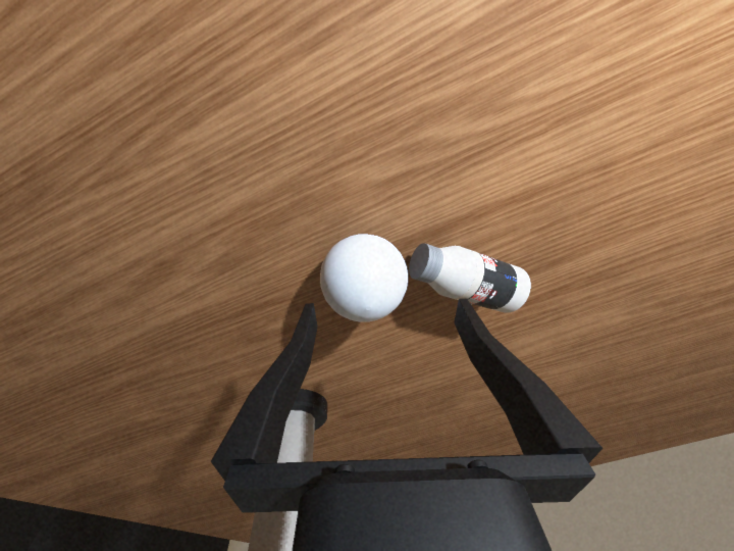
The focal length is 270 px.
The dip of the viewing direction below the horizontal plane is 53°.
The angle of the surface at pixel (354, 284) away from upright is 55°.
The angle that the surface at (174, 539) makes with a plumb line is 0°.
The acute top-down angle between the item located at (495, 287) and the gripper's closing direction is 24°.
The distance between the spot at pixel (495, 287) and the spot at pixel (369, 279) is 110 mm.
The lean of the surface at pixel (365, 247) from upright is 13°.
